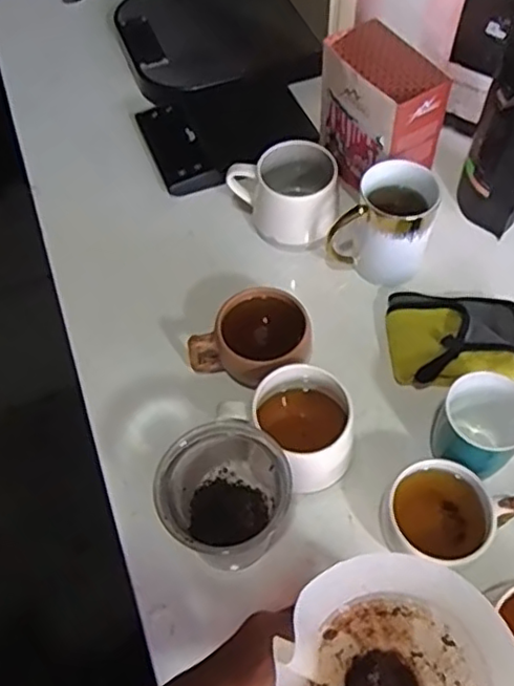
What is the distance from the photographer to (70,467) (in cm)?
155.2

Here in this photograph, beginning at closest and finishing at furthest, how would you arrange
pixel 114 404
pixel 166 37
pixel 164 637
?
pixel 164 637 < pixel 114 404 < pixel 166 37

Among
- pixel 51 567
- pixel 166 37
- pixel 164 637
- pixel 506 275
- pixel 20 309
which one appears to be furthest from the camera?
pixel 20 309

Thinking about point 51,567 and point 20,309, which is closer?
point 51,567

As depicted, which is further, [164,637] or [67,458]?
[67,458]

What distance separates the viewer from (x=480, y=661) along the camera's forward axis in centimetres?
32.2

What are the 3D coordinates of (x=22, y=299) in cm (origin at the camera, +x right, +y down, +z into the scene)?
(-60.2, -11.2, 169.8)

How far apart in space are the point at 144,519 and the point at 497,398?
29.7 centimetres

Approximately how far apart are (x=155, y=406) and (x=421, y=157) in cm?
34.4

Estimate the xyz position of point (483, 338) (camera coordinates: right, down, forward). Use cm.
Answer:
(19.7, -0.4, 56.5)

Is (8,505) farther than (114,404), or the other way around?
(8,505)

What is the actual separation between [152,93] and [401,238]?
0.37m

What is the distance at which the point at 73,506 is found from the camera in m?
1.50

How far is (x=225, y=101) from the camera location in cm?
74.9

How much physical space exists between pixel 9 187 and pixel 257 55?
1161 millimetres

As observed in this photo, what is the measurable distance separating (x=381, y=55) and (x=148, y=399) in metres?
0.38

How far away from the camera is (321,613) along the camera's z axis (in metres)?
0.33

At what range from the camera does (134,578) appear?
19.99 inches

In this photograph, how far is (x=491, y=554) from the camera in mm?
511

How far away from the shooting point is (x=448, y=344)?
567mm

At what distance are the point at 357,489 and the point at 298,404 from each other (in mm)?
90

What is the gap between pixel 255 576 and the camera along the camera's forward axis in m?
0.51

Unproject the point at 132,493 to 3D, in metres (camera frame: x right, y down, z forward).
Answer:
(-0.103, 0.125, 0.545)
